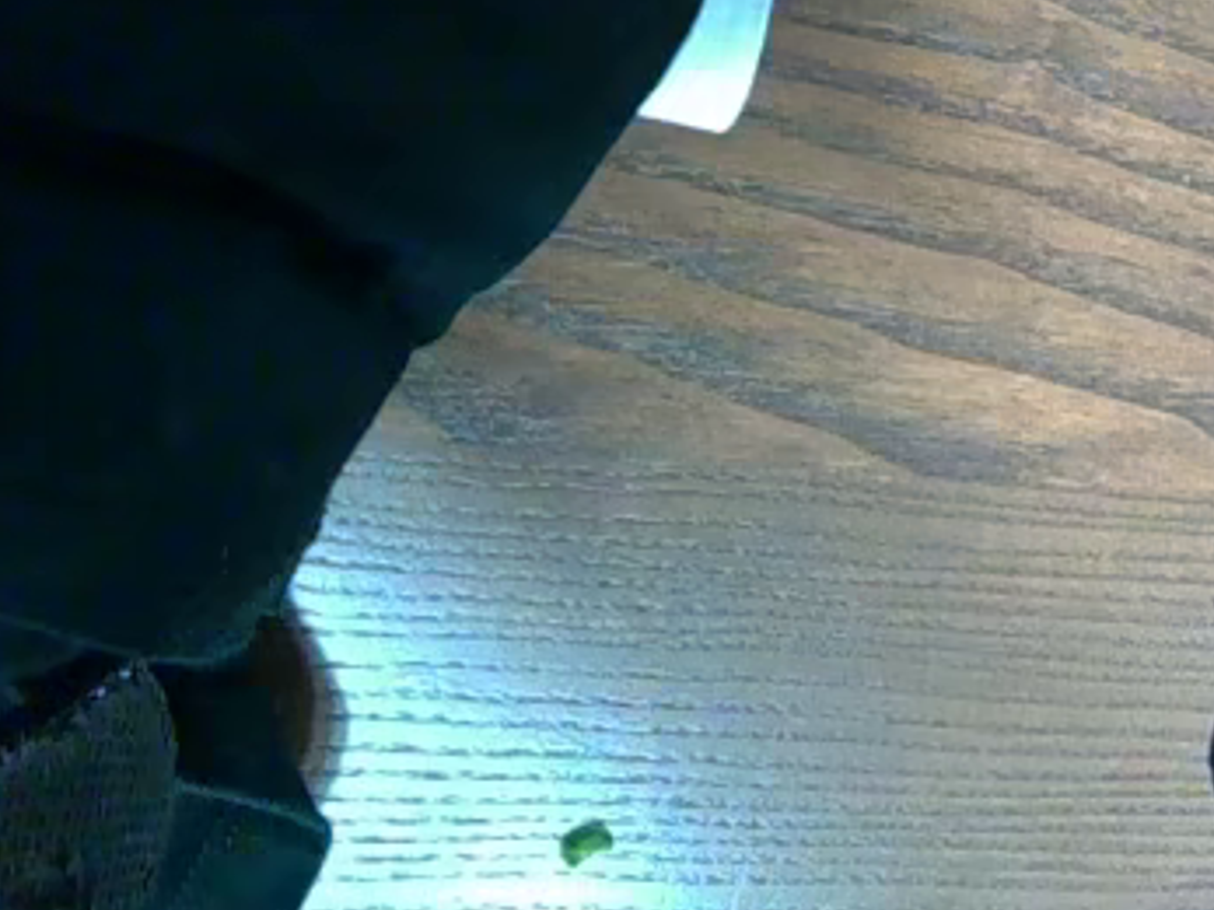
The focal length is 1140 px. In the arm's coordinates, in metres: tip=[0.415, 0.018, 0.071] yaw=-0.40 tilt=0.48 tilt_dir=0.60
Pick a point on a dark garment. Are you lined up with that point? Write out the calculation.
Dark garment: at (120, 5)
Where the gripper would land: (518, 501)
Error right in the picture ≈ -0.047 m
Error up in the picture ≈ 0.064 m
Picture right, in the arm's axes = (cos(yaw), sin(yaw)) = (cos(-0.40), sin(-0.40)) = (0.921, -0.389)
Picture up, in the arm's axes = (-sin(yaw), cos(yaw)) = (0.389, 0.921)
Move = error right × picture right + error up × picture up = -0.047 × (0.921, -0.389) + 0.064 × (0.389, 0.921) = (-0.018, 0.077) m
Goal = tip + move = (0.415, 0.018) + (-0.018, 0.077) = (0.397, 0.095) m
Length of the move = √((-0.018)² + 0.077²) = 0.079 m
Lined up (within 0.02 m)? 0.079 ≥ 0.02, so no
